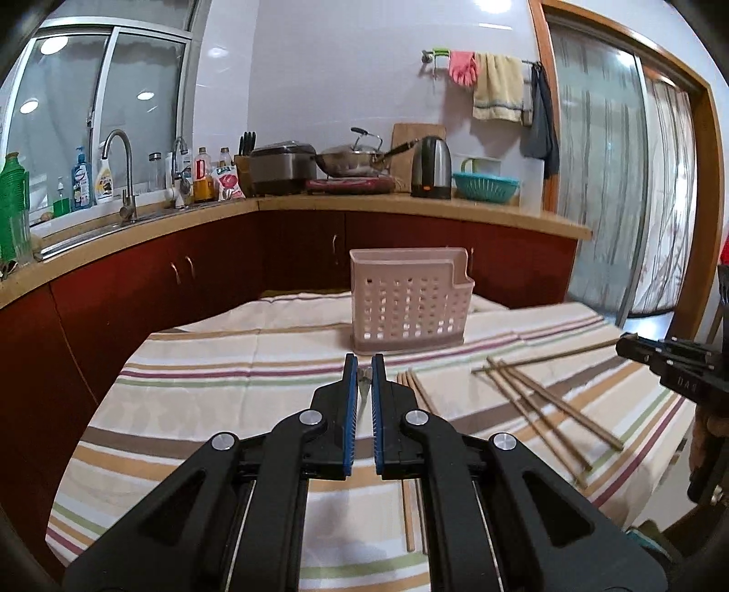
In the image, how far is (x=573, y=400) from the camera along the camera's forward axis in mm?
293

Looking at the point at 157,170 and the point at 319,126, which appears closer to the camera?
the point at 157,170

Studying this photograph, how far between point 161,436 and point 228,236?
2.446 ft

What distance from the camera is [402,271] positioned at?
367 mm

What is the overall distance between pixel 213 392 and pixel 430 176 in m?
0.874

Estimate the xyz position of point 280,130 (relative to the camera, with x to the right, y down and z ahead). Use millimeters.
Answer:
(-497, -965, 1397)

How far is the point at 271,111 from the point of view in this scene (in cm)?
137.0

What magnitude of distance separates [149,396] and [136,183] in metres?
1.282

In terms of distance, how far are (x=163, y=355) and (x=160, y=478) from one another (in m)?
0.247

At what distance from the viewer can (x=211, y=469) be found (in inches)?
1.95

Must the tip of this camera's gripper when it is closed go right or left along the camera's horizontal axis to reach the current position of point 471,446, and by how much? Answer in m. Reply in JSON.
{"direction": "right", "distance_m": 0.030}

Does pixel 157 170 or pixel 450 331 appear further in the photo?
pixel 157 170

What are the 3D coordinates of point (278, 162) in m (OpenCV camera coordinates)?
(-0.351, -0.534, 1.016)

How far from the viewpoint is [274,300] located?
24.44 inches

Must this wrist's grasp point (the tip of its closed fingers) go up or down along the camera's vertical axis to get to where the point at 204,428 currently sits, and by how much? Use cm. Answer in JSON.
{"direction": "down", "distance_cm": 12.2}

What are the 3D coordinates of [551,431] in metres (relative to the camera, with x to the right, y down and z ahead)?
(0.225, 0.166, 0.255)

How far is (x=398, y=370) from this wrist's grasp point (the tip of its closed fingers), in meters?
0.267

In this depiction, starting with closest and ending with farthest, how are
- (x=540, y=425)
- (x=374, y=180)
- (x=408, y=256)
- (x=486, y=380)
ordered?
(x=540, y=425) → (x=486, y=380) → (x=408, y=256) → (x=374, y=180)

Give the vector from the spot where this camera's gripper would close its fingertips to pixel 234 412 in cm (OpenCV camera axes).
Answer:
(-15.8, 10.8, 16.3)

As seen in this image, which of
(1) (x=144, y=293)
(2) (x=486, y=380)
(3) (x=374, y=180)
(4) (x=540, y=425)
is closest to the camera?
(4) (x=540, y=425)

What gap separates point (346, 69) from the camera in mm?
1149

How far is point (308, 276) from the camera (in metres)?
1.009

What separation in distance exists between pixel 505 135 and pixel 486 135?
93mm

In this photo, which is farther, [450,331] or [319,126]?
[319,126]

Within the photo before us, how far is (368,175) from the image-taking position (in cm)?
104.1

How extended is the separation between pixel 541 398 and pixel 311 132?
156.2 centimetres

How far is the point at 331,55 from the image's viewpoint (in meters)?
1.133
